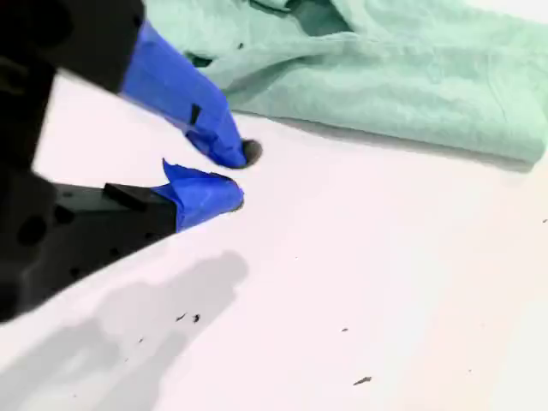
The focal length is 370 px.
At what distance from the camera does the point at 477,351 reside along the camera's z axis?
0.163m

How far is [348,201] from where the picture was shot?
0.658 ft

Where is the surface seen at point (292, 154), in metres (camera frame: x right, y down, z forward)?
(0.000, -0.028, 0.216)

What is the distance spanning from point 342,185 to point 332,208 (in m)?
0.017

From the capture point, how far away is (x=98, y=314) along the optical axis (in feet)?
0.565

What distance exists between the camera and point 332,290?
0.579 ft

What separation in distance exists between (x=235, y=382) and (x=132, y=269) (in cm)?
7.6

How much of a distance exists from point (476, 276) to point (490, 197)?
5.1 cm

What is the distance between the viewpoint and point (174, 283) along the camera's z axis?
179 millimetres

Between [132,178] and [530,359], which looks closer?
[530,359]

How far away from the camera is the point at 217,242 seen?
0.189m

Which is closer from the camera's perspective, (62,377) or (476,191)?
(62,377)

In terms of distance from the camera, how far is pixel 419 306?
0.173m

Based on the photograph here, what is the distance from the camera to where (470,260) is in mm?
184

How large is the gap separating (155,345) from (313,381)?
0.071 m

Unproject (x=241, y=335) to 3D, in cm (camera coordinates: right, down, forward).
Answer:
(-2.3, 6.8, 16.7)

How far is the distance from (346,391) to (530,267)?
10.9 cm

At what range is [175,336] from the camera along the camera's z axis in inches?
6.58

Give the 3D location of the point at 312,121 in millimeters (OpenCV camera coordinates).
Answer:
(12, -53, 228)

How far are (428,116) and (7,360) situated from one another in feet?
0.787
